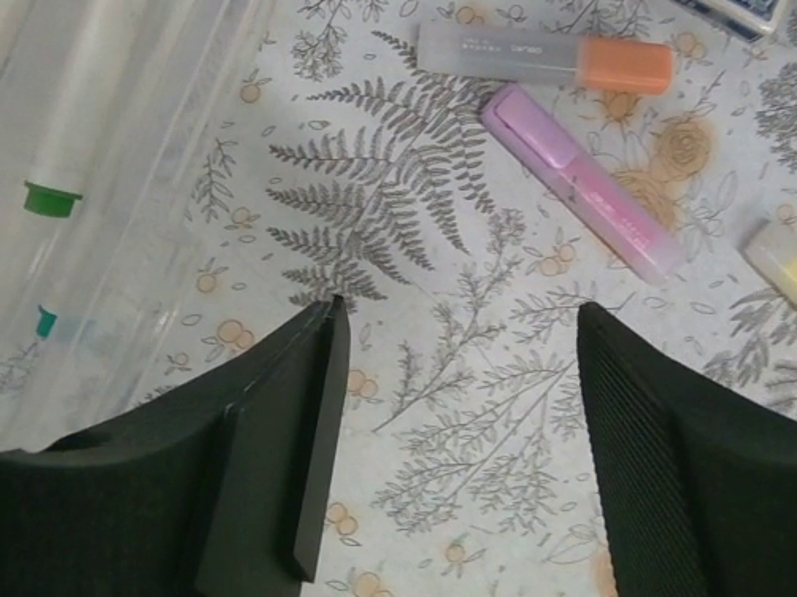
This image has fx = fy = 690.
Does the left side of the frame lie nearer to the green cap located at 51,204 than the right side does?
Yes.
As the wrist camera sees it, which direction, right or left, takes the gripper away from contact with the green cap located at 51,204?
Right.
